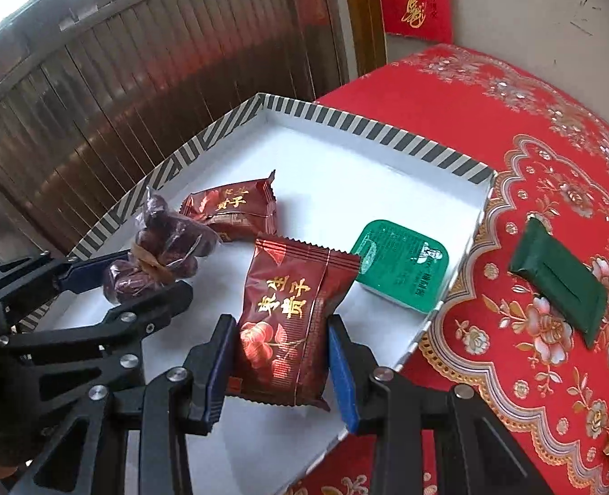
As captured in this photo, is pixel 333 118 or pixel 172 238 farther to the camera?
pixel 333 118

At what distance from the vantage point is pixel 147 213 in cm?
14.4

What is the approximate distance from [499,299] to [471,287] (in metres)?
0.02

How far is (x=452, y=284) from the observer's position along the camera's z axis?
111 millimetres

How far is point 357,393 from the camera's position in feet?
0.24

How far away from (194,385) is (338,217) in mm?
140

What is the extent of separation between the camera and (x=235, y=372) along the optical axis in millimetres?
101

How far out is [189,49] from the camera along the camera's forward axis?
321mm

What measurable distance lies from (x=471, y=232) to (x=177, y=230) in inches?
7.24

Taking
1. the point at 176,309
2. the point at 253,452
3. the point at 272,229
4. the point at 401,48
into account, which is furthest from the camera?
the point at 401,48

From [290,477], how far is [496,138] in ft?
1.04

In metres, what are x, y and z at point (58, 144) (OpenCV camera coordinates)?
(-0.345, -0.150, 0.256)

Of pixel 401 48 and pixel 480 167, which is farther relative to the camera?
pixel 401 48

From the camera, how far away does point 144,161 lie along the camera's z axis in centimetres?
38.1

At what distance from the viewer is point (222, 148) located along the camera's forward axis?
0.24 metres

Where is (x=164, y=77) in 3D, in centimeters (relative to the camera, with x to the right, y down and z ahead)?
(-20.6, -26.2, 32.4)

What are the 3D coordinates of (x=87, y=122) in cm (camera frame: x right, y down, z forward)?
(-30.5, -18.2, 27.5)

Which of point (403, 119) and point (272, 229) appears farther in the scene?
point (403, 119)

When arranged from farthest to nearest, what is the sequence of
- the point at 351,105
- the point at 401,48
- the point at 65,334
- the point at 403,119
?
the point at 401,48 > the point at 351,105 > the point at 403,119 > the point at 65,334

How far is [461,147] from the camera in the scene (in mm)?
211

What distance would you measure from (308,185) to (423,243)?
0.322 ft

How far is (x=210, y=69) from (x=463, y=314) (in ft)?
1.54

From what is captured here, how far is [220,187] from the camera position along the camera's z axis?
0.631 feet
